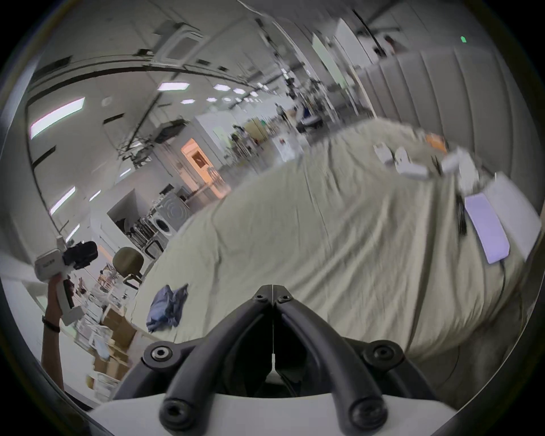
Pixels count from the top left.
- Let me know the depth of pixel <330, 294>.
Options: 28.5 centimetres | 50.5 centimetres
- 28.5 centimetres
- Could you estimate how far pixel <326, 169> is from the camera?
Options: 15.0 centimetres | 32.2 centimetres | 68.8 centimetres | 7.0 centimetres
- 68.8 centimetres
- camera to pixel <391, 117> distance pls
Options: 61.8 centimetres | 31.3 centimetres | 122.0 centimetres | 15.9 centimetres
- 61.8 centimetres
